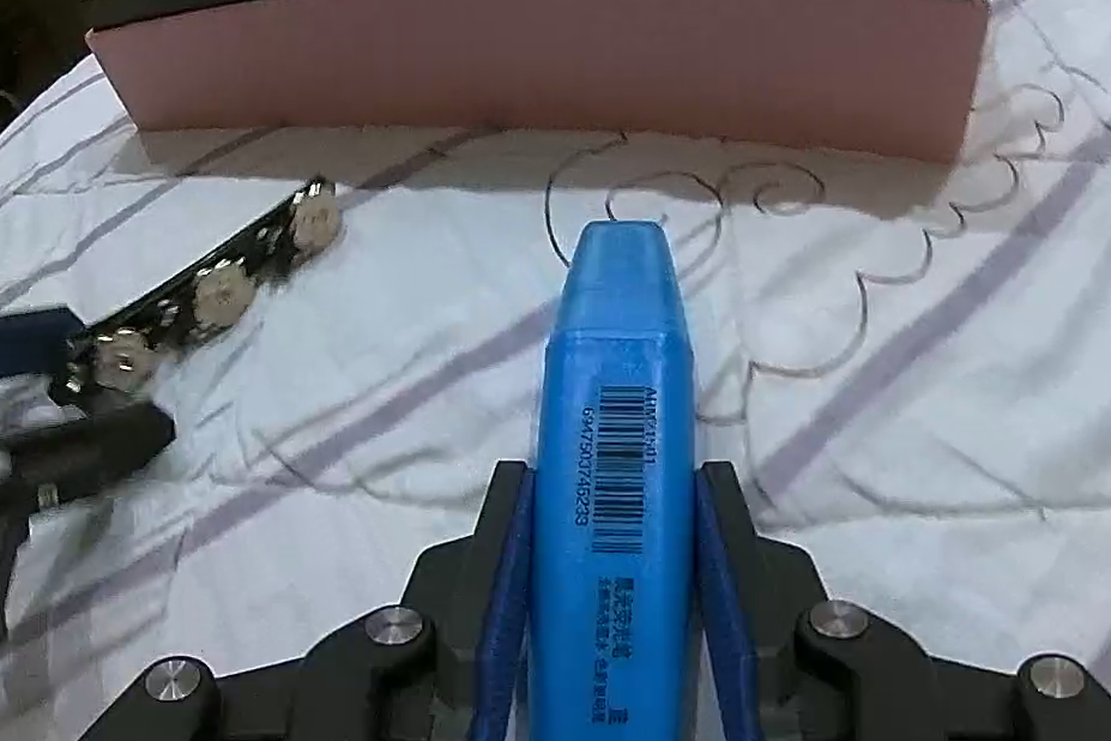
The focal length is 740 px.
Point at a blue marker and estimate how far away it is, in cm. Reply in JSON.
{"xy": [620, 397], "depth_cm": 11.4}
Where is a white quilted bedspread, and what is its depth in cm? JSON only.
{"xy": [1092, 391], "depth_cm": 11.9}
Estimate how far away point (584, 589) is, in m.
0.098
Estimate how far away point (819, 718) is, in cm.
6.6
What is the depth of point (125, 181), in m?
0.210
